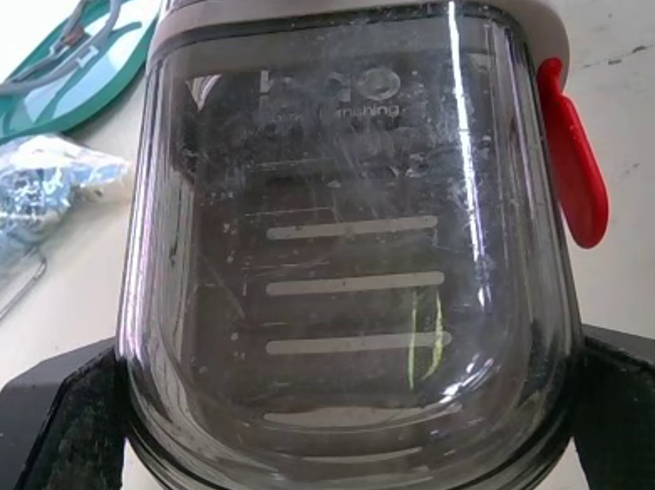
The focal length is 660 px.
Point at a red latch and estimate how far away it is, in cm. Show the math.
Position in the image: (575, 153)
Edges: (540, 65), (599, 243)
Size in pixels = √((599 − 540)² + (243 − 65)²) = 188 px
Actual size ≈ 3.0 cm
Distance = focal length × actual size / size in pixels = 660 × 3.0 / 188 = 10.5 cm
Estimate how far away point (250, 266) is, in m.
0.091
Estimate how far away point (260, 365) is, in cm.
8.7
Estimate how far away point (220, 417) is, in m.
0.085
